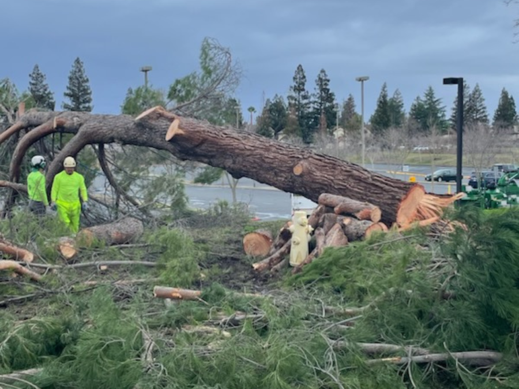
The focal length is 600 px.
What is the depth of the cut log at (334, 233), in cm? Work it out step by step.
Edge pixels: (337, 222), (337, 247)
Actual size ≈ 26.4 cm
Size in pixels = 247 - 222 = 25 px
Depth = focal length * actual size / size in pixels = 600 * 26.4 / 25 = 633.6 cm
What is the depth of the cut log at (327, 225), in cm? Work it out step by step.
Edge pixels: (337, 215), (323, 230)
Actual size ≈ 23.6 cm
Size in pixels = sqrt((337 - 323)^2 + (230 - 215)^2) = 21 px
Depth = focal length * actual size / size in pixels = 600 * 23.6 / 21 = 674.3 cm
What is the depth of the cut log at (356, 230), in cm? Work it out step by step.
Edge pixels: (340, 224), (373, 224)
Actual size ≈ 36.5 cm
Size in pixels = 373 - 340 = 33 px
Depth = focal length * actual size / size in pixels = 600 * 36.5 / 33 = 663.6 cm
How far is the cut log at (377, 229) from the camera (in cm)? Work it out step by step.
Edge pixels: (364, 235), (387, 227)
Actual size ≈ 27.5 cm
Size in pixels = sqrt((387 - 364)^2 + (235 - 227)^2) = 24 px
Depth = focal length * actual size / size in pixels = 600 * 27.5 / 24 = 687.5 cm
